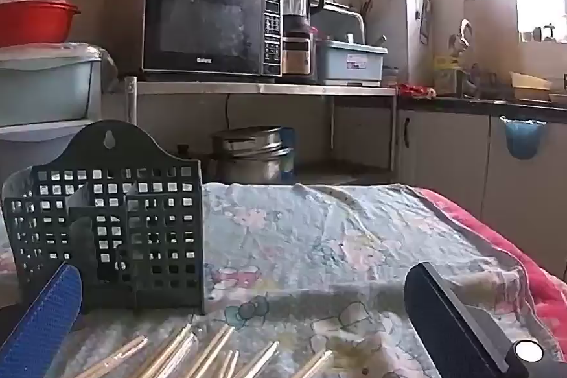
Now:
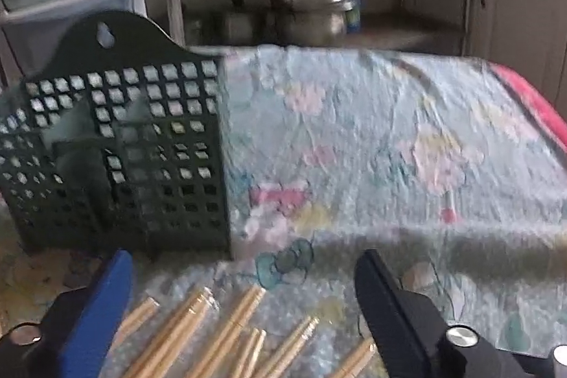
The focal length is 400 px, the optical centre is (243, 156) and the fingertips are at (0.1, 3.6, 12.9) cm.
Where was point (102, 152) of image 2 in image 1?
[95, 235]
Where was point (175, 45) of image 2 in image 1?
[164, 153]
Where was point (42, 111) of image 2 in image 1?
[47, 195]
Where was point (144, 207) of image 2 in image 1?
[135, 272]
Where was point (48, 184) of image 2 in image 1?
[55, 246]
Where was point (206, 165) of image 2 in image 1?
[189, 245]
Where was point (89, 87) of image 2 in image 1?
[91, 179]
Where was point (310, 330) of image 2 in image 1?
[273, 349]
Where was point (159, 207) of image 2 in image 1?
[147, 273]
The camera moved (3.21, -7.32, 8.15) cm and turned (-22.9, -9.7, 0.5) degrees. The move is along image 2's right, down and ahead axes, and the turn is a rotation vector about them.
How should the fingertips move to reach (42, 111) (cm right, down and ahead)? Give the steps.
In image 1: (47, 195)
Lens distortion: large, but it mostly cancels out here
Without the rotation = (47, 195) rotated by (22.9, 9.7, -0.5) degrees = (120, 35)
Parallax in x = 120 - 42 = 78 px
Pixels from centre = 120 - 243 = -123 px
Depth = (focal length · move right - pixels from centre · move ahead) / parallax = (400 · 3.21 - (-123) · 8.15) / 78 = (1284 - (-1002.45)) / 78 = 2286.45 / 78 = 29.3 cm
Right of the camera ≈ -16.3 cm
Down from the camera ≈ -3.7 cm
Offset = (right, down, depth) - fingertips = (-16.3, -3.7, 29.3) - (0.1, 3.6, 12.9) = (-16.4, -7.3, 16.4) cm
Between the fingers? no
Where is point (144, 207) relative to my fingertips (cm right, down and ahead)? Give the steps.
In image 1: (135, 272)
Lens distortion: small
Without the rotation = (135, 272) rotated by (22.9, 9.7, -0.5) degrees = (209, 108)
Parallax in y = 108 - 207 = -99 px
Pixels from centre = 108 - 156 = -48 px
Depth = (focal length · move down - pixels from centre · move ahead) / parallax = (400 · (-7.32) - (-48) · 8.15) / (-99) = (-2928 - (-391.2)) / (-99) = -2536.8 / (-99) = 25.6 cm
Right of the camera = (x - centre x) · depth / focal length = (144 - 243) · 25.6 / 400 = -6.3 cm
Down from the camera = (y - centre y) · depth / focal length = (207 - 156) · 25.6 / 400 = 3.3 cm
Offset = (right, down, depth) - fingertips = (-6.3, 3.3, 25.6) - (0.1, 3.6, 12.9) = (-6.4, -0.3, 12.7) cm
Between the fingers? no
